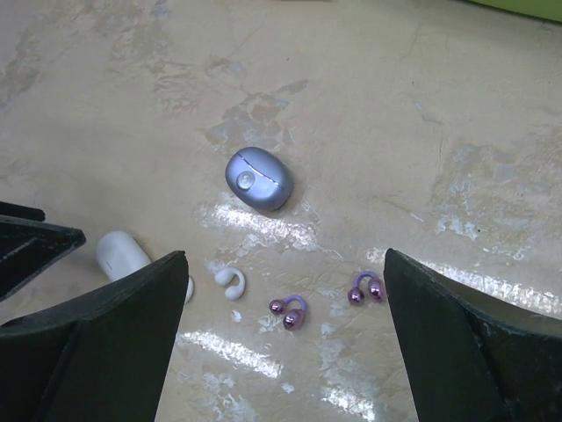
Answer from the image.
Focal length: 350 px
What is the depth value of the spot at (230,203)?
(1) 18.9 centimetres
(2) 55.2 centimetres
(3) 32.3 centimetres
3
Which is nearer to us in this shot, the spot at (262,132) or the spot at (56,150)?
(1) the spot at (262,132)
(2) the spot at (56,150)
1
how much farther is the spot at (321,371) compared to the spot at (526,387)
(1) 10.0 centimetres
(2) 19.9 centimetres
2
From where this photo was taken, how far away is the spot at (383,381)?
(1) 51.0 centimetres
(2) 105.6 centimetres
(3) 24.6 centimetres
(4) 218.5 centimetres
3
Depth estimate for the spot at (61,389), please.
(1) 4.7 centimetres
(2) 6.7 centimetres
2
I'd like to know the distance between the spot at (383,381) and the spot at (321,371).
(1) 2.3 centimetres
(2) 4.5 centimetres
2
